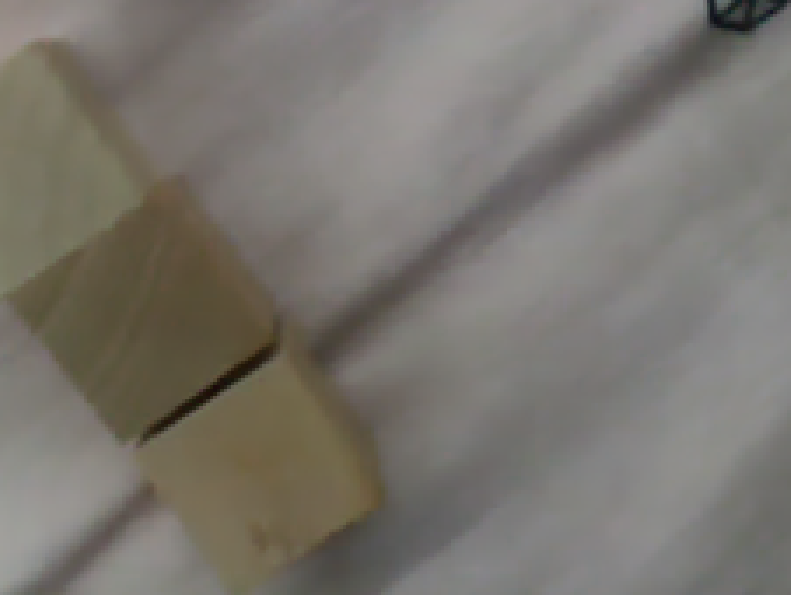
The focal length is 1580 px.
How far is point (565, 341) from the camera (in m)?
0.288
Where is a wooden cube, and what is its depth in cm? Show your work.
Pixel: (148, 309)
Edges: (72, 373), (231, 253)
Size in pixels = √((231 - 72)² + (373 - 253)²) = 199 px
Actual size ≈ 3.1 cm
Distance from the camera = focal length · actual size / size in pixels = 1580 · 3.1 / 199 = 24.6 cm
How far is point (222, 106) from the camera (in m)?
0.275
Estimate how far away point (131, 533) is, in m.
0.285
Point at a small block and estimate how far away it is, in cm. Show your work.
Pixel: (257, 463)
Edges: (188, 528), (345, 410)
Size in pixels = √((345 - 188)² + (528 - 410)²) = 196 px
Actual size ≈ 3.2 cm
Distance from the camera = focal length · actual size / size in pixels = 1580 · 3.2 / 196 = 25.8 cm
